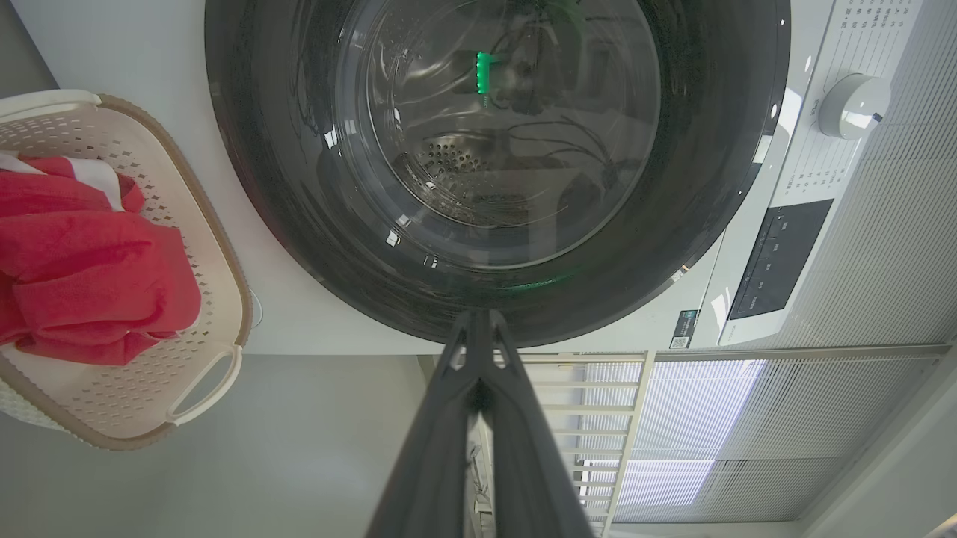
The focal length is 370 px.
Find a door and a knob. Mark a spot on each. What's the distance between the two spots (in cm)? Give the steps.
Door: pixel (276, 224), depth ≈ 37.0 cm
Knob: pixel (851, 104), depth ≈ 31.2 cm
Gap in the image plane ≈ 55.5 cm
Depth gap = 37.0 − 31.2 = 5.8 cm
Straight-line distance = √(gap in the image plane² + depth gap²) = √(55.5² + 5.8²) = 55.8 cm
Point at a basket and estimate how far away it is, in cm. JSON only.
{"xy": [224, 254], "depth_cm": 43.0}
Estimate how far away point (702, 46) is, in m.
0.276
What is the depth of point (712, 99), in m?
0.289
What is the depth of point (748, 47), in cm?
26.1
